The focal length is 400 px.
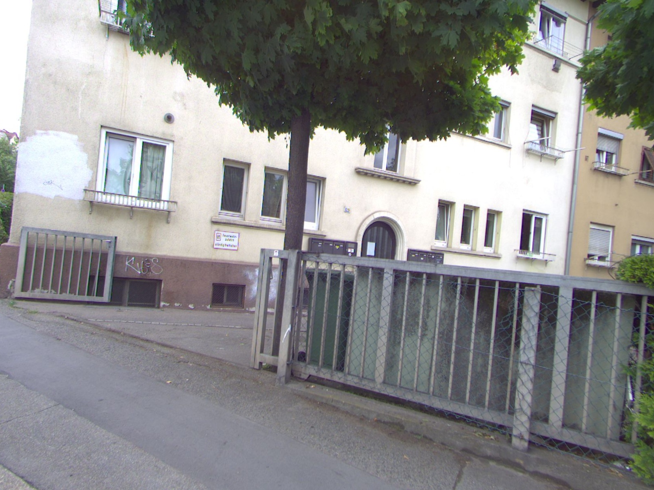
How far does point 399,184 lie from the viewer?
32.1 feet

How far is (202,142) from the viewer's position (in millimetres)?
7756

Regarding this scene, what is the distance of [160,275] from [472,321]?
5916 millimetres

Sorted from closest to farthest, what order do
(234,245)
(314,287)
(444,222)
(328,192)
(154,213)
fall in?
1. (314,287)
2. (154,213)
3. (234,245)
4. (328,192)
5. (444,222)

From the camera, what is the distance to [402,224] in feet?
32.0

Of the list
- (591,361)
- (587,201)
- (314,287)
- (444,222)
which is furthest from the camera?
(587,201)

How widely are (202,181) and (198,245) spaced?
3.95ft

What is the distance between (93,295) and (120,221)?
134 centimetres

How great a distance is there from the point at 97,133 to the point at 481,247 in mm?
9288

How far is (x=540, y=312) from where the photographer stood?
2811 mm

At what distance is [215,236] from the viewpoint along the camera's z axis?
25.8 ft

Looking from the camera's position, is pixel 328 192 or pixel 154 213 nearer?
pixel 154 213

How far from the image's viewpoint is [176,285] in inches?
294

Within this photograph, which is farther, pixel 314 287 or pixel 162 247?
pixel 162 247

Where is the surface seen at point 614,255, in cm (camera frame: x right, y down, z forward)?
(940, 35, 1339)

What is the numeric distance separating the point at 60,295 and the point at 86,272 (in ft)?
1.73

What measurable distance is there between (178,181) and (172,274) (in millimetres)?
1691

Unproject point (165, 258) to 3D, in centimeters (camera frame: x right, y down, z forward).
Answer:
(-298, 24, 739)

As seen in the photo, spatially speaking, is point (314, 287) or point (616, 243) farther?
point (616, 243)

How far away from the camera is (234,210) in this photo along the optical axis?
8.29 m

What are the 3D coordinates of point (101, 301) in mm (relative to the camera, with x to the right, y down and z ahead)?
(-3851, 930, 6786)

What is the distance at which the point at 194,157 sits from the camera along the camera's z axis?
771cm

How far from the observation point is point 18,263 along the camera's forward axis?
630 centimetres
